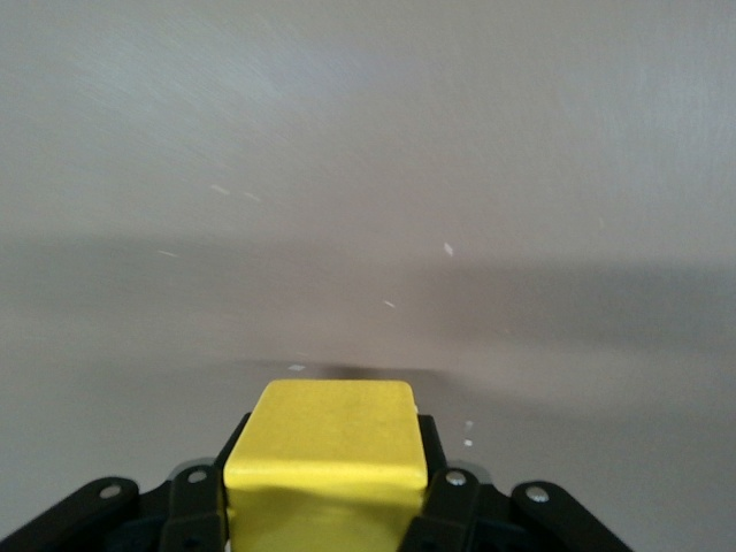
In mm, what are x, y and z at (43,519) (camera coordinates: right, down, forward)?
(-73, 54, 99)

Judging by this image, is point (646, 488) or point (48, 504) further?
point (48, 504)

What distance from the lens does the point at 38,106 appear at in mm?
172

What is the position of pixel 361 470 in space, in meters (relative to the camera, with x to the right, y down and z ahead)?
(-0.002, 0.046, 0.106)

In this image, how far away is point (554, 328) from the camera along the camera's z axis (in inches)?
6.67

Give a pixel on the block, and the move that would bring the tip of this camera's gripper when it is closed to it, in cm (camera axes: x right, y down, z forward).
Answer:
[328, 443], offset (0.0, -1.7, -4.9)

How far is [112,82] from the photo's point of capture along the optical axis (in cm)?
16.7

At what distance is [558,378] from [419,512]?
3.65 inches

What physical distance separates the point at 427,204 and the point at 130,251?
12.1 cm

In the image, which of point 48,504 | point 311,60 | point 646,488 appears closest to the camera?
point 311,60

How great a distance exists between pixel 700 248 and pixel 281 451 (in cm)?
15.8

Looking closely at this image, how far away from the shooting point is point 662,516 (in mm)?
181

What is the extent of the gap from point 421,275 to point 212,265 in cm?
8.3

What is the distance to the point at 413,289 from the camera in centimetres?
17.2

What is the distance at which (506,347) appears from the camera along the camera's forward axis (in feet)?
0.568

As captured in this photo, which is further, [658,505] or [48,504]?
[48,504]

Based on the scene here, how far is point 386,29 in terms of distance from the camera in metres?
0.154

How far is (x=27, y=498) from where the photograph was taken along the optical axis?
21.3 cm
